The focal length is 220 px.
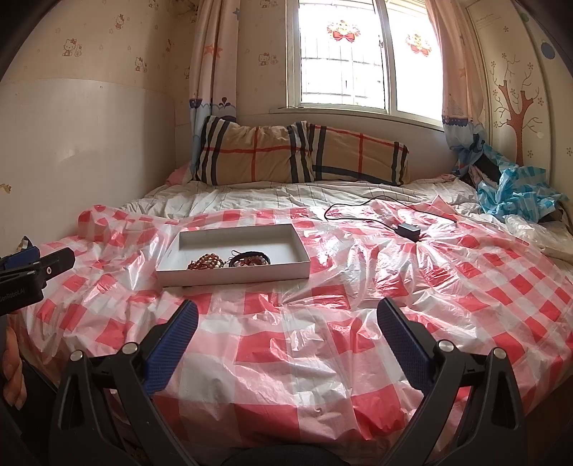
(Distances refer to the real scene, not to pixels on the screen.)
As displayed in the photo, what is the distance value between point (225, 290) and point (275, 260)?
0.447 ft

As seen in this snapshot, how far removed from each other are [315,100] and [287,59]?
1.178 ft

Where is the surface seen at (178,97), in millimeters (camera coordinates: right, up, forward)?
(-737, 965, 1125)

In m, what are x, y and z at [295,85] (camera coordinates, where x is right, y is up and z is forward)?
(0.053, 1.011, 1.186)

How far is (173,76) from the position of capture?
3.413 ft

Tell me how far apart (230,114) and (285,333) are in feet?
4.179

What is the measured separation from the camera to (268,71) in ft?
3.481

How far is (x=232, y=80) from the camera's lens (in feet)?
3.411

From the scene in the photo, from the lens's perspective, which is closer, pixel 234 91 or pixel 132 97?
pixel 132 97

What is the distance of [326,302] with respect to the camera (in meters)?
0.337

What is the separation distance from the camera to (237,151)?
1.058 m

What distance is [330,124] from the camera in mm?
1153

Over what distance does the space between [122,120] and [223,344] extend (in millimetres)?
1143

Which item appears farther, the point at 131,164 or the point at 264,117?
the point at 264,117

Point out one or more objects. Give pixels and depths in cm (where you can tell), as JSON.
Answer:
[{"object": "shallow white box", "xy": [287, 267], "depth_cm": 38.8}, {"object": "brown bead bracelet", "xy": [206, 262]}, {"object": "checked plastic sheet", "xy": [358, 287], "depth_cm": 35.6}]

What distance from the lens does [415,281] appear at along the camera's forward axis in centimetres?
34.5

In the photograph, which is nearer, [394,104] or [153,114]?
[153,114]

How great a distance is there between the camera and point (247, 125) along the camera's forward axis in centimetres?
118.6
